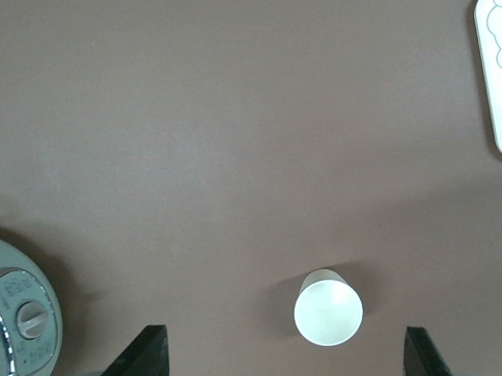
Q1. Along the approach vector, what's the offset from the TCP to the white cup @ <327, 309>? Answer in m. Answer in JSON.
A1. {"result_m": 0.280}

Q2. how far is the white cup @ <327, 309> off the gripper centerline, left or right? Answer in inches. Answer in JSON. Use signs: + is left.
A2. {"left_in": -1.1}

